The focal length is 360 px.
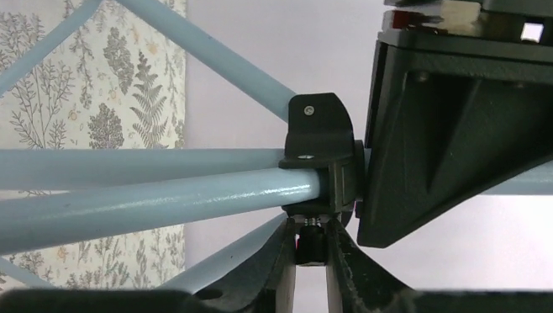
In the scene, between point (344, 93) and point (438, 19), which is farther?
point (344, 93)

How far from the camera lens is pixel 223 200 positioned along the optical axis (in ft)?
0.372

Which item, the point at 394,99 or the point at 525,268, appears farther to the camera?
the point at 525,268

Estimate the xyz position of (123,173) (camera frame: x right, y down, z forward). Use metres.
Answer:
(-0.052, 0.006, 0.130)

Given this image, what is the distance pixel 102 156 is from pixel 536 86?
0.143 meters

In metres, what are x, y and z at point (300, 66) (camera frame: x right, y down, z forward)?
(0.041, -0.146, 0.605)

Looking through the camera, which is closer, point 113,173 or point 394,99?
point 394,99

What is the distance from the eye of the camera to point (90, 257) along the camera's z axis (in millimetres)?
396

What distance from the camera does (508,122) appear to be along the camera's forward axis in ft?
0.360

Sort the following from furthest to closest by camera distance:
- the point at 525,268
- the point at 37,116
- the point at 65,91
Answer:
the point at 525,268 > the point at 65,91 > the point at 37,116

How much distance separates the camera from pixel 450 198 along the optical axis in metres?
0.125

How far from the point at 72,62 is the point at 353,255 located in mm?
379

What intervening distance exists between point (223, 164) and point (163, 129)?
452 millimetres

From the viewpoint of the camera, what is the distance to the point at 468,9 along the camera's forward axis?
0.291 ft

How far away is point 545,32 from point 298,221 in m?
0.096

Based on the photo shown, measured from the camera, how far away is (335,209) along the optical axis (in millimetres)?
123

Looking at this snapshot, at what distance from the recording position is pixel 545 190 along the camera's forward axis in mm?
124

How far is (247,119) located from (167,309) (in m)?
0.595

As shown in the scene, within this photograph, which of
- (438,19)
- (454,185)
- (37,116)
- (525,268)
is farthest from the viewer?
(525,268)

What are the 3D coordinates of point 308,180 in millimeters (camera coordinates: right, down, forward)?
(11, 8, 123)

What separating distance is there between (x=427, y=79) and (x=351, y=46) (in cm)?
51.2

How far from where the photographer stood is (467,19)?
0.297 ft

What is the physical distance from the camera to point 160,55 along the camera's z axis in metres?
0.557
